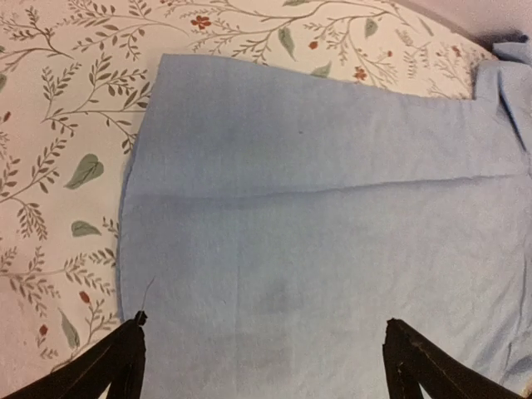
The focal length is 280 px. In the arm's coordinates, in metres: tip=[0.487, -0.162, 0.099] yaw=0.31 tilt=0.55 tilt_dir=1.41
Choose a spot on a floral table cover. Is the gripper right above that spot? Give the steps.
Floral table cover: at (80, 58)
Spot straight below the gripper: (226, 277)
Offset right in the picture ≈ -0.116 m
Offset up in the picture ≈ 0.161 m
Picture right, in the arm's axes = (cos(yaw), sin(yaw)) = (cos(0.31), sin(0.31)) = (0.952, 0.305)
Picture up, in the arm's axes = (-sin(yaw), cos(yaw)) = (-0.305, 0.952)
Move = offset right × picture right + offset up × picture up = -0.116 × (0.952, 0.305) + 0.161 × (-0.305, 0.952) = (-0.160, 0.118) m
Goal = tip + move = (0.487, -0.162) + (-0.160, 0.118) = (0.327, -0.044) m
Length of the move = √((-0.160)² + 0.118²) = 0.199 m
Lined up (within 0.02 m)? 0.199 ≥ 0.02, so no
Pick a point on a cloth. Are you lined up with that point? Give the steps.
Cloth: at (307, 212)
Spot straight below the gripper: (226, 277)
Offset right in the picture ≈ 0.061 m
Offset up in the picture ≈ 0.045 m
Picture right, in the arm's axes = (cos(yaw), sin(yaw)) = (cos(0.31), sin(0.31)) = (0.952, 0.305)
Picture up, in the arm's axes = (-sin(yaw), cos(yaw)) = (-0.305, 0.952)
Move = offset right × picture right + offset up × picture up = 0.061 × (0.952, 0.305) + 0.045 × (-0.305, 0.952) = (0.044, 0.061) m
Goal = tip + move = (0.487, -0.162) + (0.044, 0.061) = (0.531, -0.101) m
Length of the move = √(0.044² + 0.061²) = 0.075 m
Lined up (within 0.02 m)? 0.075 ≥ 0.02, so no
